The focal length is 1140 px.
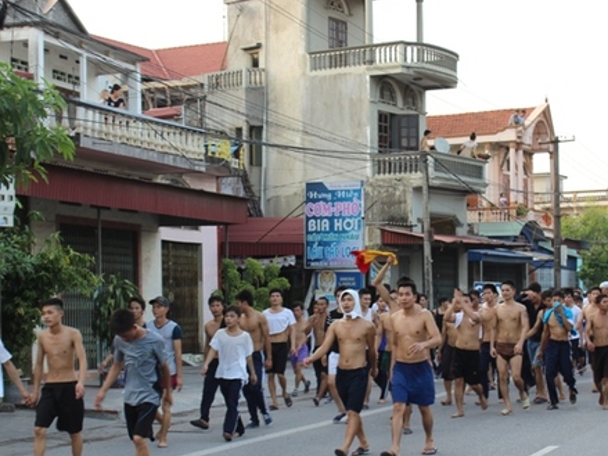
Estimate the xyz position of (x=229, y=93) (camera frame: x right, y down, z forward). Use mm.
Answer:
(-2489, -4477, 38190)

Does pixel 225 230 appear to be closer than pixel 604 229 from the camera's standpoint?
Yes

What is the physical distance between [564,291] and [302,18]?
1776 cm

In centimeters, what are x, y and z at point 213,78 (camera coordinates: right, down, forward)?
(-301, -501, 3841)

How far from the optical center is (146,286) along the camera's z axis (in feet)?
80.7

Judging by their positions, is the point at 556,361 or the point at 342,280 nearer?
the point at 556,361

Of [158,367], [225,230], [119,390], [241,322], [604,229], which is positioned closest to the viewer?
[158,367]

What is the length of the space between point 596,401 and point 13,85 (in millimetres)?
9816

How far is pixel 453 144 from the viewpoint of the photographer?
4801 cm

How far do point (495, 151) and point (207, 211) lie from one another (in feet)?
91.1

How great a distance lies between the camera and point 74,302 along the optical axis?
22.0 metres

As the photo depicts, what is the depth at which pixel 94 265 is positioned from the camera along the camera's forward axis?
22498 mm

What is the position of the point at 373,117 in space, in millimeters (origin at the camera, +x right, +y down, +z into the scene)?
(2212, -3536, 36384)

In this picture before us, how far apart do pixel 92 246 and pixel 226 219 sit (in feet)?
9.58

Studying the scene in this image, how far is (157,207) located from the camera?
71.1ft

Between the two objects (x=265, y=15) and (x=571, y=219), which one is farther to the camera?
(x=571, y=219)

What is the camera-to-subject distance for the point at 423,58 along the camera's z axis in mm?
36438

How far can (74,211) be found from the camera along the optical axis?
22065 mm

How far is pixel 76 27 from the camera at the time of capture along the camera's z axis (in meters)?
25.6

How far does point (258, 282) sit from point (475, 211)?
54.5 feet

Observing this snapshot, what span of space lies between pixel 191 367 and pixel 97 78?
683 cm

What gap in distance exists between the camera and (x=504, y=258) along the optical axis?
40176 millimetres

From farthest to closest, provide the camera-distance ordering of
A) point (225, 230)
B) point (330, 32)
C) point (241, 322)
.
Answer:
point (330, 32)
point (225, 230)
point (241, 322)
